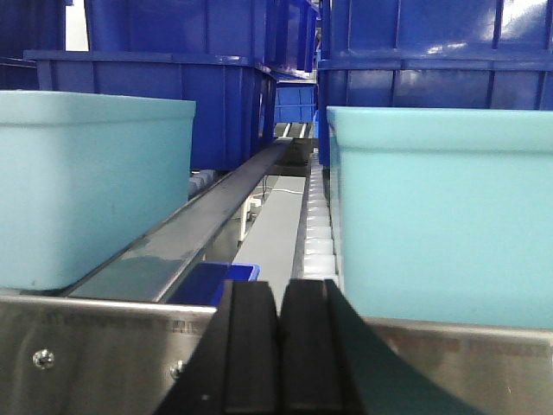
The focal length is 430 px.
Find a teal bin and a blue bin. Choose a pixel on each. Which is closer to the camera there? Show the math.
Teal bin: pixel (95, 166), depth ≈ 27.9 cm
Blue bin: pixel (231, 90), depth ≈ 61.8 cm
Comparison: 27.9 < 61.8
Closer to the camera: teal bin
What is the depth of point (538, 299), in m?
0.23
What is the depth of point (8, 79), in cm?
74.2
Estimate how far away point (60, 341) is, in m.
0.21
